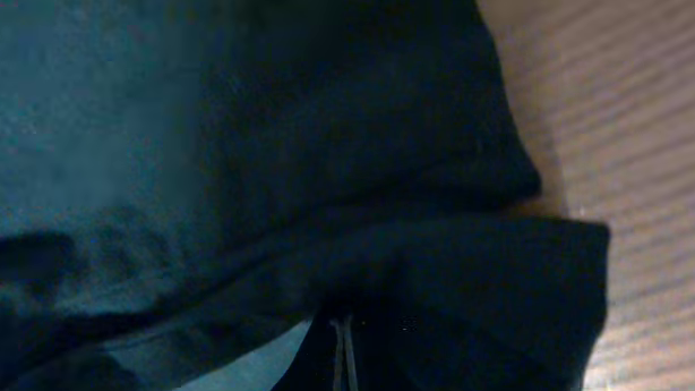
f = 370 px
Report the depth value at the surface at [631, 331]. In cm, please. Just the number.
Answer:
8.9
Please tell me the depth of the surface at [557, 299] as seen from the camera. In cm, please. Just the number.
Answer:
8.9
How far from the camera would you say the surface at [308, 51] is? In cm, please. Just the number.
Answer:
8.0
